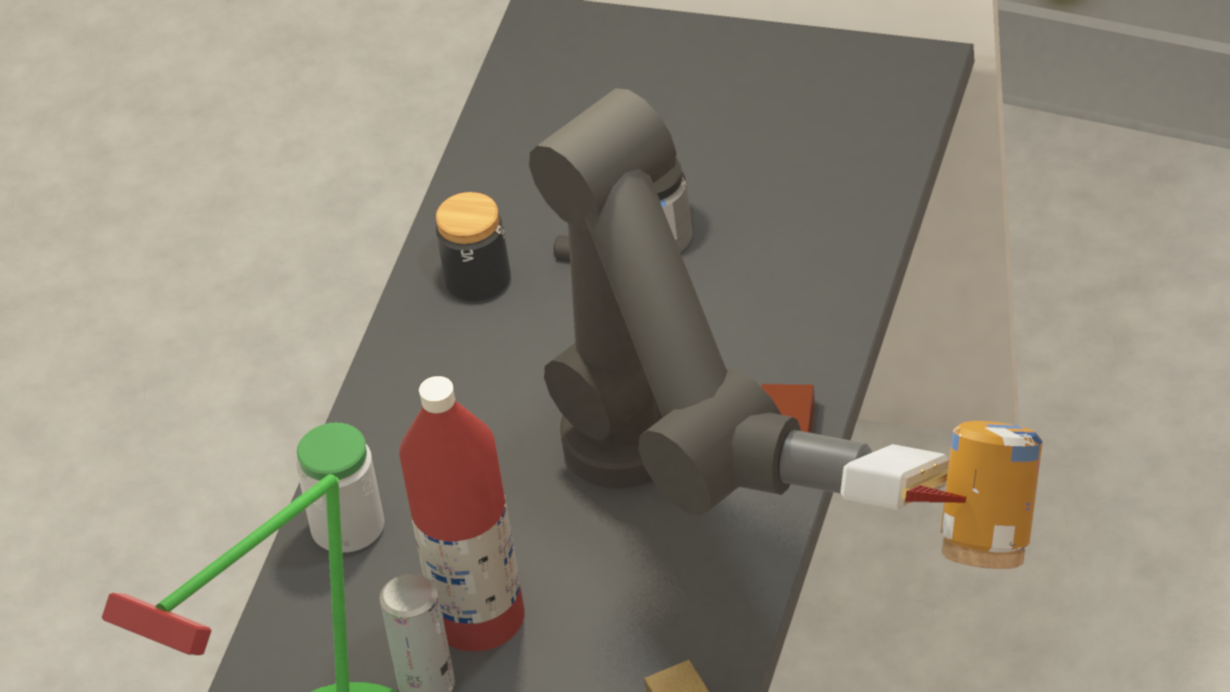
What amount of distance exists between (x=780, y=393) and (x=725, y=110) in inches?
17.52

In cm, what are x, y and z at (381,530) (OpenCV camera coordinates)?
(-22.4, 17.7, 426.2)

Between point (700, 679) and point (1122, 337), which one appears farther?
point (1122, 337)

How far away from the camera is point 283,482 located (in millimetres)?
5250

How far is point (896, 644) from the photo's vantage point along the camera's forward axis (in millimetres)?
4980

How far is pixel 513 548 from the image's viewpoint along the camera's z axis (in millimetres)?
4115

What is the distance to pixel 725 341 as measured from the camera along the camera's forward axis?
4.403m

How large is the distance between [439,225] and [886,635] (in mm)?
869

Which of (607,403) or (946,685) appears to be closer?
(607,403)

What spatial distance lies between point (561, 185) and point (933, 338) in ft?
3.881

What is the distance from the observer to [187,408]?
535.3cm

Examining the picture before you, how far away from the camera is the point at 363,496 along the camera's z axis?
4208 millimetres

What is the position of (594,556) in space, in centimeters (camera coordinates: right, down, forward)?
(-2.0, 20.0, 422.0)

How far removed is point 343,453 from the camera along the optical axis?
4.187 m

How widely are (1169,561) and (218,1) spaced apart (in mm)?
1599

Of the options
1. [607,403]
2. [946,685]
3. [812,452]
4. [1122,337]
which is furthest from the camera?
[1122,337]

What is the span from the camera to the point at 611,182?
3.969 metres
